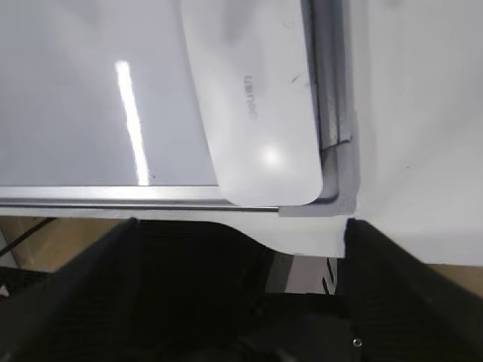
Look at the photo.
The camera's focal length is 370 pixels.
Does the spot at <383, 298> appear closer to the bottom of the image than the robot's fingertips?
Yes.
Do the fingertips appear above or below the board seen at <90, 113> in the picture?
Below.
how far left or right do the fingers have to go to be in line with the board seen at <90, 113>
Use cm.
Left 10.2 cm.
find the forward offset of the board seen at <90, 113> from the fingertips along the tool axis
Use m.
0.159 m.
